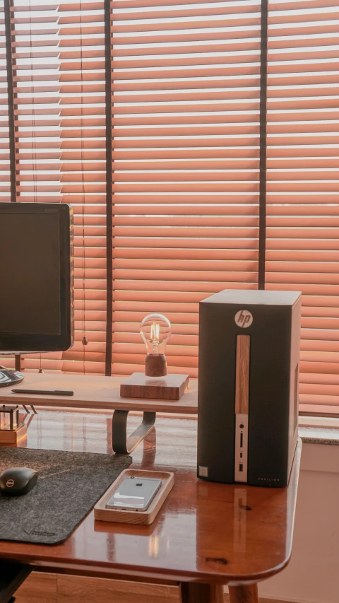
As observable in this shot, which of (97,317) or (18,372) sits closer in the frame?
(18,372)

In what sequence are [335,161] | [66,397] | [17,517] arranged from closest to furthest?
[17,517], [66,397], [335,161]

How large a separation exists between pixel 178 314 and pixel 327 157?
709 millimetres

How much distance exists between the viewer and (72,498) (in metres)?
1.11

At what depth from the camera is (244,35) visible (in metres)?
1.83

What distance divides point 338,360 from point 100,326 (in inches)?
32.1

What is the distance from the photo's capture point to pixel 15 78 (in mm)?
2014

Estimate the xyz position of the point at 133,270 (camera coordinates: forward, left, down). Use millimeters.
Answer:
(1981, 125, -109)

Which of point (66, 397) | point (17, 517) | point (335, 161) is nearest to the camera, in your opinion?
point (17, 517)

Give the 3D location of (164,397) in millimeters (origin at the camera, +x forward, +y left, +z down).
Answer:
(1373, 13, 233)

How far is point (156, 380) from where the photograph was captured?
1429mm

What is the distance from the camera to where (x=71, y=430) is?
5.24ft

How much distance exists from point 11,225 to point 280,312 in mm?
739

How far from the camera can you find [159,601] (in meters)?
1.83

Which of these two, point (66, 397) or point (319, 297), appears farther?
point (319, 297)

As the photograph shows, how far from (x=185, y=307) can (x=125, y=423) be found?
0.66 metres

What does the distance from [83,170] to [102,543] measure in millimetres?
1364

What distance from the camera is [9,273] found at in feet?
4.84

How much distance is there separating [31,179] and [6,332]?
0.76 meters

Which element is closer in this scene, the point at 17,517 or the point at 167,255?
the point at 17,517

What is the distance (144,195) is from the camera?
1951mm

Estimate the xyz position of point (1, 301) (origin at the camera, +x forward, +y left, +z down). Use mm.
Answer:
(1481, 441, 0)

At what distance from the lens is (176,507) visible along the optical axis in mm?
1099
